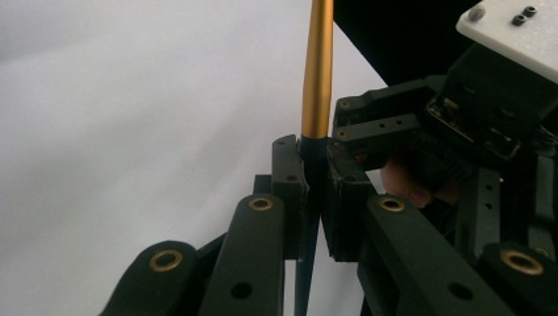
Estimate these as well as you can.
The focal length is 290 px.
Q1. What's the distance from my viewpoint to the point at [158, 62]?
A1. 211 mm

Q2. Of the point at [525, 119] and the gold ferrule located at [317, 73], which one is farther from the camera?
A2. The point at [525, 119]

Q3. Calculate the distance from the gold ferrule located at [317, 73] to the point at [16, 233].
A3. 145 mm

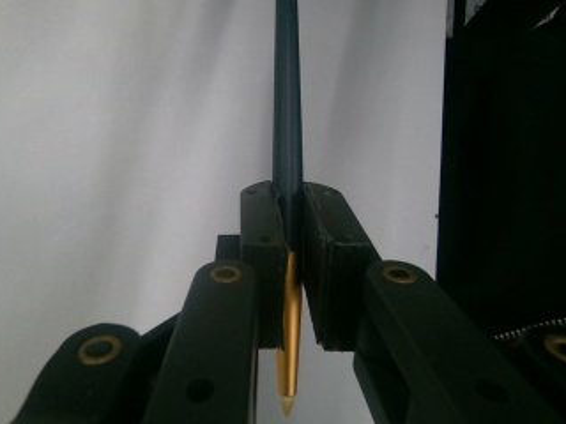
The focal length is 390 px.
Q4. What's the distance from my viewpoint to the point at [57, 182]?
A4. 150 mm

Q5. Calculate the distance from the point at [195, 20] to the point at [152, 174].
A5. 83 mm

